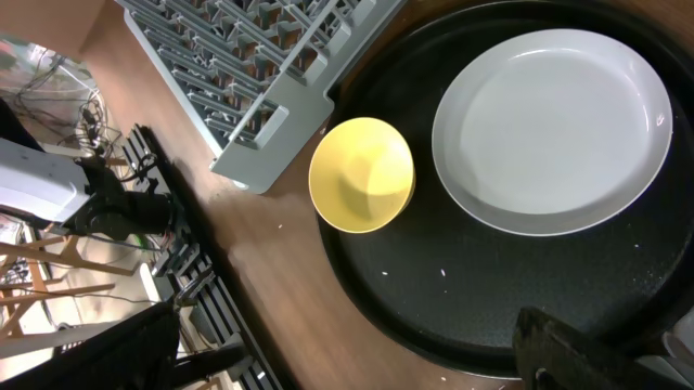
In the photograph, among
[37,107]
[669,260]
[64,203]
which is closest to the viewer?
[669,260]

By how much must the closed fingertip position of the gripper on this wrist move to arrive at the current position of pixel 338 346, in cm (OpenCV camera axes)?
(-0.6, 14.3, 31.5)

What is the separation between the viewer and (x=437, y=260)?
36.3 centimetres

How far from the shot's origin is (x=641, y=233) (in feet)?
0.938

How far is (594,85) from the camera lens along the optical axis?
12.14 inches

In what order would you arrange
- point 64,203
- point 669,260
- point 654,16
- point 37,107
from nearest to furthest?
point 669,260 → point 654,16 → point 64,203 → point 37,107

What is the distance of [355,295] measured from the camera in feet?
1.278

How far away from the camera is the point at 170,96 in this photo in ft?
2.021

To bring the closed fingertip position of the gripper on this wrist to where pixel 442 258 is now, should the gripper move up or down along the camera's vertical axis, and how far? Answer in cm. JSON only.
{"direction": "down", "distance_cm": 3.1}

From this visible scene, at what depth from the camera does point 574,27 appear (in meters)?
0.322

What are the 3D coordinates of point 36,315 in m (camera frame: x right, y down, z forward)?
(-1.968, 0.780, 2.231)

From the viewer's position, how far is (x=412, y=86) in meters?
0.399

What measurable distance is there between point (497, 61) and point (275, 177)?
296 millimetres

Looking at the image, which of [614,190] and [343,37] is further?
[343,37]

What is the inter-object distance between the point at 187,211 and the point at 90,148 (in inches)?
86.74

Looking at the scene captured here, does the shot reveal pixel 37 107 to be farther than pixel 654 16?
Yes

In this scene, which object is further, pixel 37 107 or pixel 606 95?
pixel 37 107

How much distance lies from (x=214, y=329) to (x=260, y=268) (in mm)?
110

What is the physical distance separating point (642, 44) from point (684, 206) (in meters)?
0.135

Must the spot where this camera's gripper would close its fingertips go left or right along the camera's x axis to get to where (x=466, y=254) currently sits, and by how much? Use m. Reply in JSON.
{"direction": "right", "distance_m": 0.123}

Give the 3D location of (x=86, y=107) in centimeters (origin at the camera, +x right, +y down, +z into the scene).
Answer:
(-159.8, -53.6, 216.3)

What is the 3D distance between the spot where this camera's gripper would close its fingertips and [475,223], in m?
0.287

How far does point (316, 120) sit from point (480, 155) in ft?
0.664

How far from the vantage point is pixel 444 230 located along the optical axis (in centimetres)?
36.4

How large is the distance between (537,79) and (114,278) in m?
2.267

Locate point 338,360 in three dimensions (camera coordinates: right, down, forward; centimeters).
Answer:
(-0.6, 19.3, 40.8)

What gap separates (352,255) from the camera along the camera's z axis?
0.410 meters
